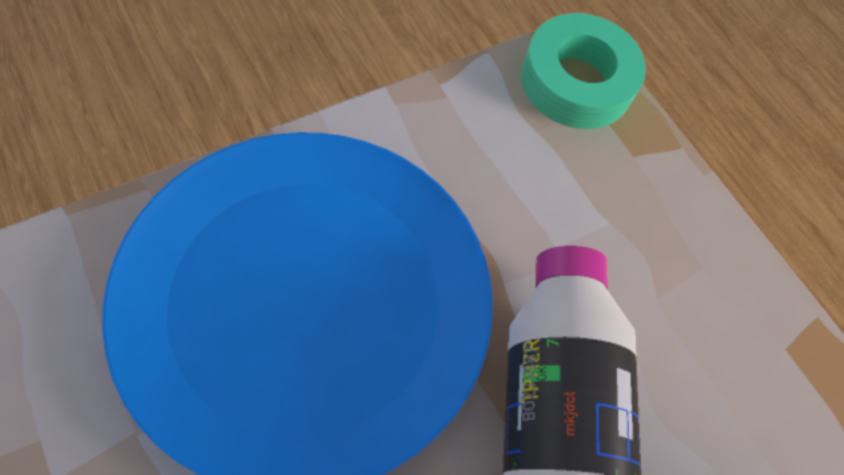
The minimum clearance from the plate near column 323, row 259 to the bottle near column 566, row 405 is 0.8 cm.
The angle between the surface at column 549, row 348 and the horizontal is 36°.
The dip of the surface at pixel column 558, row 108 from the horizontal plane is 90°.
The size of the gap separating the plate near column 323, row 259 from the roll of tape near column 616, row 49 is 7.8 cm.
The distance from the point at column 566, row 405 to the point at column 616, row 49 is 20.2 cm.
